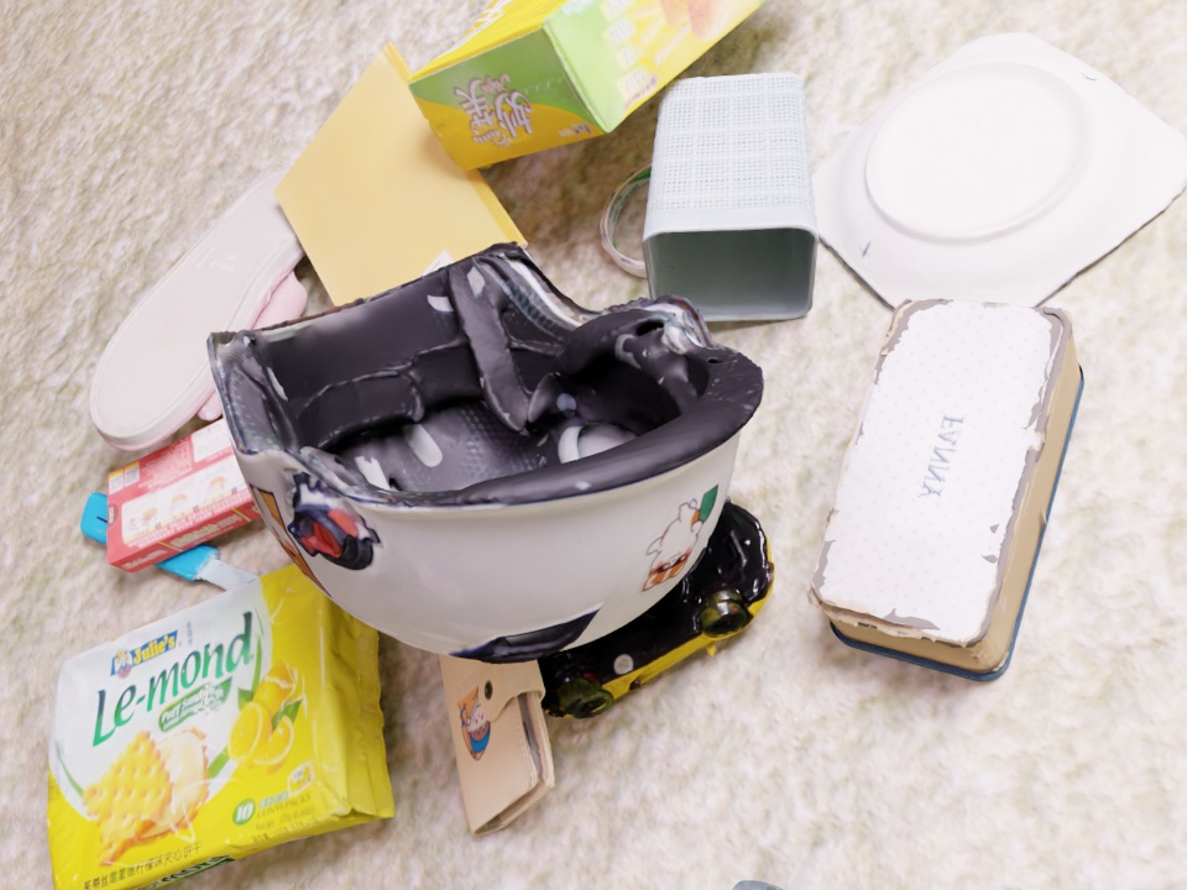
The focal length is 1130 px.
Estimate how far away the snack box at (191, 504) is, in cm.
78.2
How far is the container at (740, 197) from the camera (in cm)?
63.3
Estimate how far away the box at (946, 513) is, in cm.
53.3
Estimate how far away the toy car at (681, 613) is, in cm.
59.0
